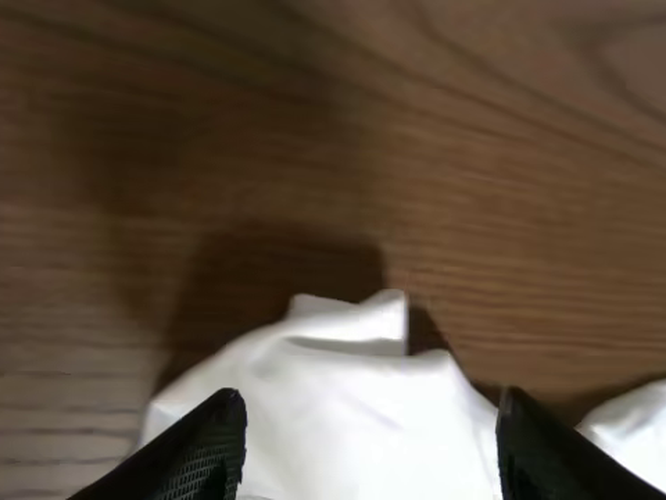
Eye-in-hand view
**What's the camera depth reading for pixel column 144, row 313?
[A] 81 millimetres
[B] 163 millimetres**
[B] 163 millimetres

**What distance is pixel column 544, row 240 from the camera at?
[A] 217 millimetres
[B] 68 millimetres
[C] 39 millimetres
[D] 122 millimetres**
[A] 217 millimetres

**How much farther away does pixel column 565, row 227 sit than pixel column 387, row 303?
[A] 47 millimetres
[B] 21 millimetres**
[A] 47 millimetres

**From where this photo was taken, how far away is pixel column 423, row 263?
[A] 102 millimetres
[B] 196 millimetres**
[B] 196 millimetres

